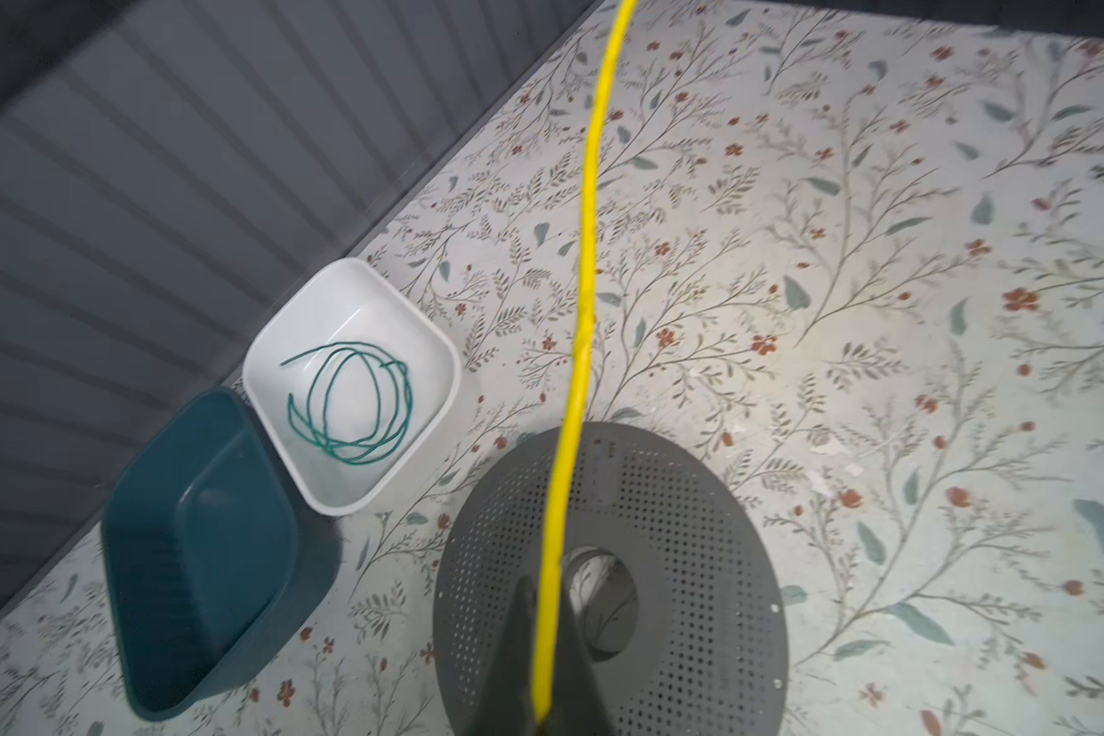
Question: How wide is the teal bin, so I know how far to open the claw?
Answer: Roughly 177mm

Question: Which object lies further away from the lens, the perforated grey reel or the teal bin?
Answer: The teal bin

